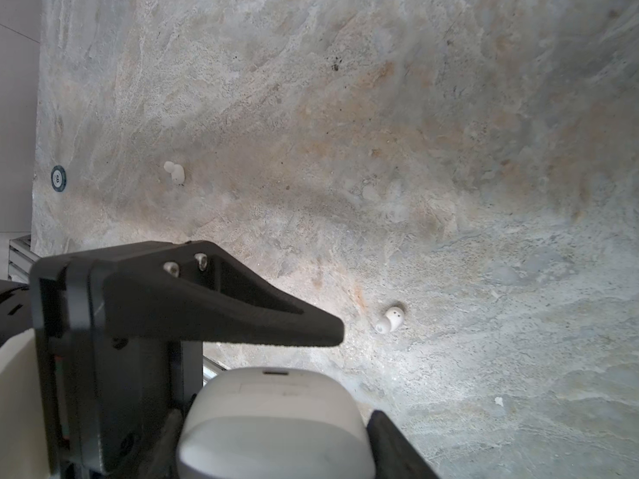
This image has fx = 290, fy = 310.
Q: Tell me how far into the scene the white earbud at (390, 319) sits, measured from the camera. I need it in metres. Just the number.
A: 0.263
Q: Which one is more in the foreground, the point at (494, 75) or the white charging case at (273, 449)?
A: white charging case at (273, 449)
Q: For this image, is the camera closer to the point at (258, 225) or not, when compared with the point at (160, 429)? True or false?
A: false
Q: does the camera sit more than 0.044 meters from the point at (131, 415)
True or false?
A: true
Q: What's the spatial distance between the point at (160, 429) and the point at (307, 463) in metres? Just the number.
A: 0.042
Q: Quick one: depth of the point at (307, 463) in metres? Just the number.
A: 0.074
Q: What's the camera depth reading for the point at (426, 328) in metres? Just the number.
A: 0.267
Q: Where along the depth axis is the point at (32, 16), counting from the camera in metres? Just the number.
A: 0.460
